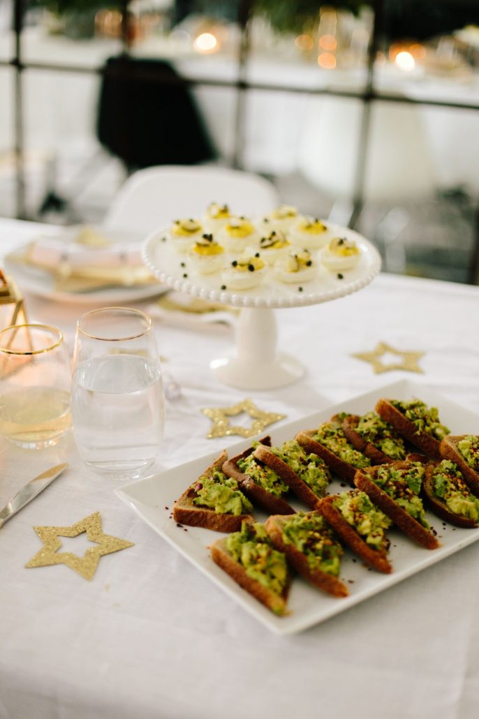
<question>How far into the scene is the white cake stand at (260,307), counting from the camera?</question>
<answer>approximately 100.3 cm</answer>
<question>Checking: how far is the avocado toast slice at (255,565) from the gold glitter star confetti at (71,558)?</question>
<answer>approximately 14.2 cm</answer>
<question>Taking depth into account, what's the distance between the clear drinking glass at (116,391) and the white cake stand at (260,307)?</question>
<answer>approximately 18.2 cm</answer>
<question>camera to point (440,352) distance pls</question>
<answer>approximately 117.0 cm</answer>
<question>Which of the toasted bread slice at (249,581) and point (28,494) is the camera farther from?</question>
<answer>point (28,494)</answer>
